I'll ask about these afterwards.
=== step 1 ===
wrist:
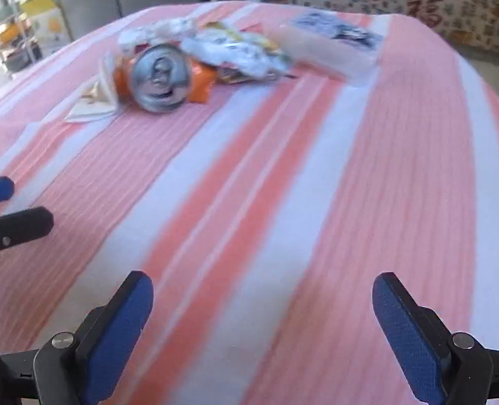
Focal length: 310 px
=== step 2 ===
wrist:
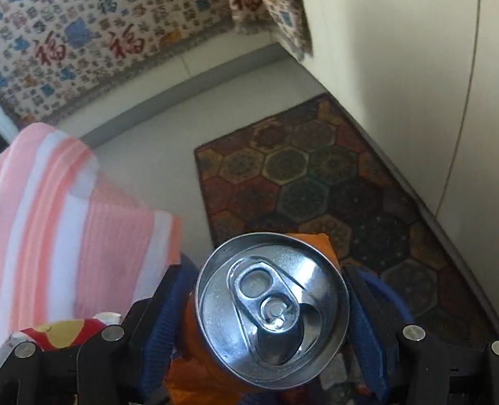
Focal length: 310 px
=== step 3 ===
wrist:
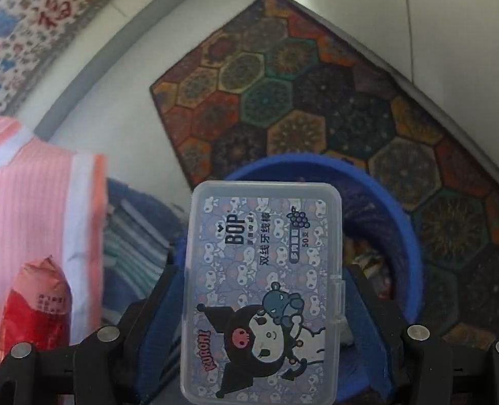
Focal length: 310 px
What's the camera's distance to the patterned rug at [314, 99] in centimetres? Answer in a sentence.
In camera coordinates, the patterned rug at [314, 99] has a depth of 60.2 centimetres.
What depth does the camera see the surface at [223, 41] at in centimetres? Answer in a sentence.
The surface at [223, 41] has a depth from the camera of 77.7 centimetres.
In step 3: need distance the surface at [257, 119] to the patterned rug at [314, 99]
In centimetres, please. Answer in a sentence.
A string stretched from the surface at [257, 119] to the patterned rug at [314, 99] would measure 12.7 centimetres.
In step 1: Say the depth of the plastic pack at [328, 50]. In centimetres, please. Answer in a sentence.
The plastic pack at [328, 50] sits 23.0 centimetres from the camera.
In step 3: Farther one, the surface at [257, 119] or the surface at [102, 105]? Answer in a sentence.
Of the surface at [257, 119] and the surface at [102, 105], the camera is farther from the surface at [102, 105].
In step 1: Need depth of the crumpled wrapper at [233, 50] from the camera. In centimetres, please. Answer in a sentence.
From where the picture was taken, the crumpled wrapper at [233, 50] is about 21.5 centimetres away.
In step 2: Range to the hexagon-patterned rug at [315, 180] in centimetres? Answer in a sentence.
The hexagon-patterned rug at [315, 180] lies at roughly 77.3 centimetres from the camera.
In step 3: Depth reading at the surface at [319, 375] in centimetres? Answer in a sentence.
Looking through the camera, the surface at [319, 375] is about 9.9 centimetres away.
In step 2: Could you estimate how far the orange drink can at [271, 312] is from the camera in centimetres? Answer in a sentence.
From the look of it, the orange drink can at [271, 312] is 8.9 centimetres from the camera.
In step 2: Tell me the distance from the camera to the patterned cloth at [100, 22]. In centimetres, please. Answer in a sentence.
The patterned cloth at [100, 22] lies at roughly 78.0 centimetres from the camera.
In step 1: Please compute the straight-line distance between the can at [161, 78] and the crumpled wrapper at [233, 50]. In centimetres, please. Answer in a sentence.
In the real scene, the can at [161, 78] and the crumpled wrapper at [233, 50] are separated by 5.7 centimetres, point to point.
